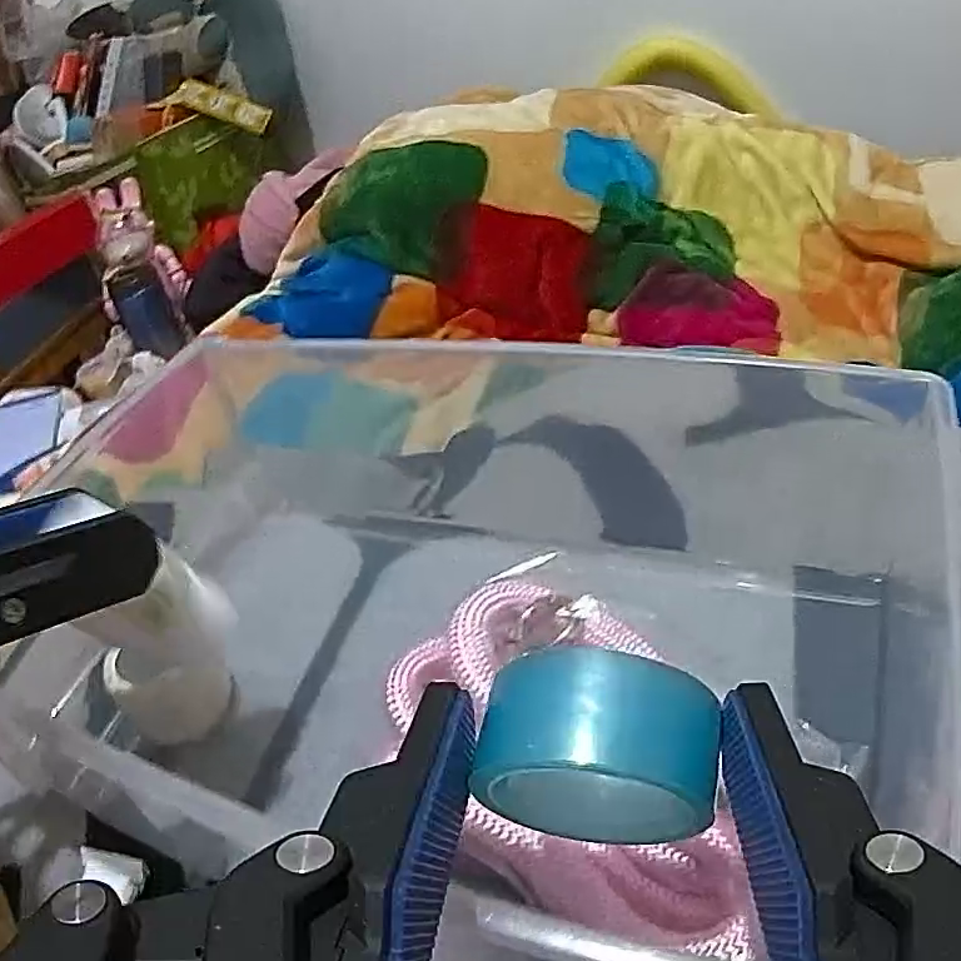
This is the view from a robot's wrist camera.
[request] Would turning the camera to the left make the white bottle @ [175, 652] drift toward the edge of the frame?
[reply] No
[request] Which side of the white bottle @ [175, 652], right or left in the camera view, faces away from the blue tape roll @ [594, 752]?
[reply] Left
